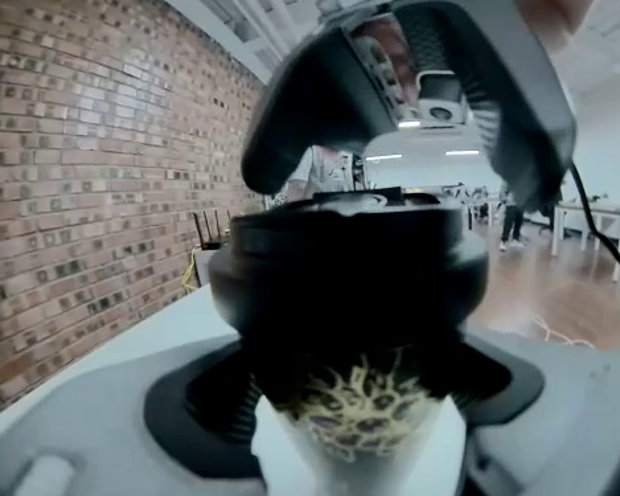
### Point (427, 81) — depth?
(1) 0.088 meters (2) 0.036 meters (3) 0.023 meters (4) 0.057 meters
(1)

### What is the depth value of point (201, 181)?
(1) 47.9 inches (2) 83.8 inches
(1)

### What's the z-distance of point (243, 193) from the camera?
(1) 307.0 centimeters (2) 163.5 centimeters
(2)

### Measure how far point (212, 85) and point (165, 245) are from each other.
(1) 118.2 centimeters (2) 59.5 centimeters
(1)

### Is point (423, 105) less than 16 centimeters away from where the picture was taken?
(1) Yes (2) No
(1)

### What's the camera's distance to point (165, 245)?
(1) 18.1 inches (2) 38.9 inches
(2)

